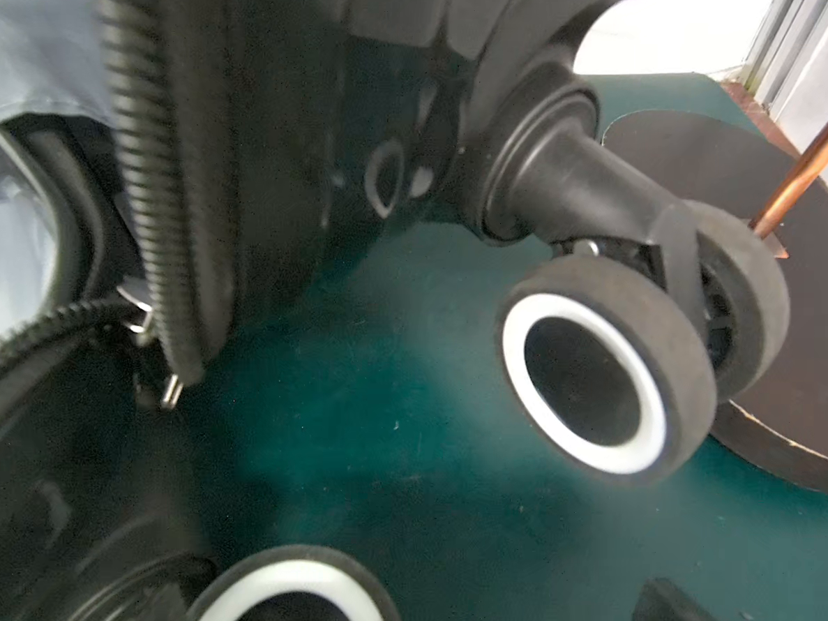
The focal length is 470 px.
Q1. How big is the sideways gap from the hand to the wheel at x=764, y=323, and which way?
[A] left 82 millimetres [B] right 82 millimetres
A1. [B] right 82 millimetres

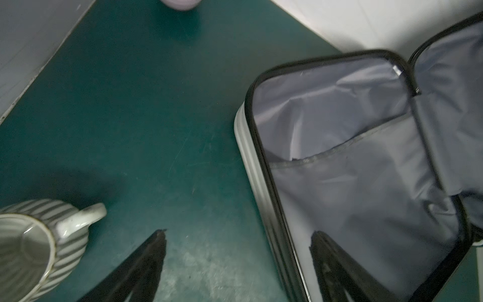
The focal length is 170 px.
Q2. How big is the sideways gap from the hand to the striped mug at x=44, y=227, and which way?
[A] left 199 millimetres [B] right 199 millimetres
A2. [A] left 199 millimetres

